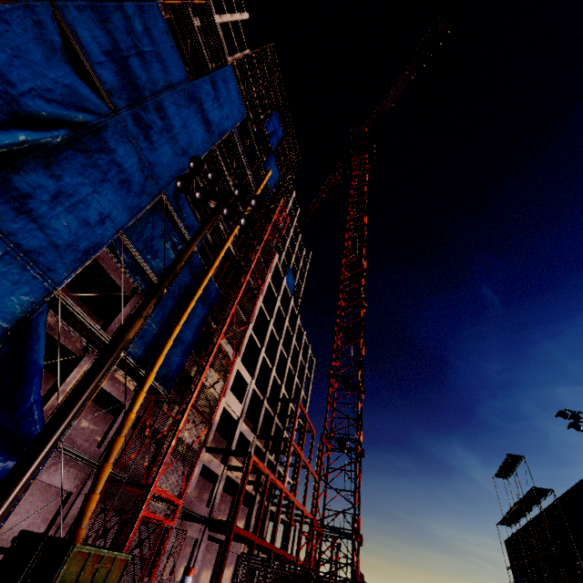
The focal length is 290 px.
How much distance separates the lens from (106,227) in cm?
1297

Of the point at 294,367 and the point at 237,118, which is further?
the point at 294,367

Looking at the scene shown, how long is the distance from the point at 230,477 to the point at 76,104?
2765 cm

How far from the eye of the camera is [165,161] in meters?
16.8

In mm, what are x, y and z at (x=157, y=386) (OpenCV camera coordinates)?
(-7177, 5085, 15570)

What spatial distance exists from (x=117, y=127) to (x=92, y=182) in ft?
11.0

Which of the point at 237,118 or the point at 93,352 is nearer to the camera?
the point at 93,352

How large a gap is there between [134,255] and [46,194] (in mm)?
4305

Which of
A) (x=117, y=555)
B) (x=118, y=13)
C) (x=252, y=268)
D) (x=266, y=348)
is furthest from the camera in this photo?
(x=266, y=348)

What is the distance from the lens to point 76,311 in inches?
457

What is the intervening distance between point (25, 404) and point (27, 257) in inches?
193

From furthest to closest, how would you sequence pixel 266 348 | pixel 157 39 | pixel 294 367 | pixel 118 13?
pixel 294 367
pixel 266 348
pixel 157 39
pixel 118 13

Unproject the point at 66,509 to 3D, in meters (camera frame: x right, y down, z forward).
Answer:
(-9.68, 9.41, 12.57)

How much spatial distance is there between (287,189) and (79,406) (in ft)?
171

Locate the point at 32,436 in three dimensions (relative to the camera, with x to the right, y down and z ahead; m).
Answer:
(-8.53, 4.78, 9.59)

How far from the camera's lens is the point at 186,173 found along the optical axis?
19812mm

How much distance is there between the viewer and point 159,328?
15.7 m

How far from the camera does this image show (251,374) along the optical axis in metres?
30.0

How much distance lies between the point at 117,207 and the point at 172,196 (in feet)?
13.8

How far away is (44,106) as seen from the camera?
34.5ft

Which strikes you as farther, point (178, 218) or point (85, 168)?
point (178, 218)

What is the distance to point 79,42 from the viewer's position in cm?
1230

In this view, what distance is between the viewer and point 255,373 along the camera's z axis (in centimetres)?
3017
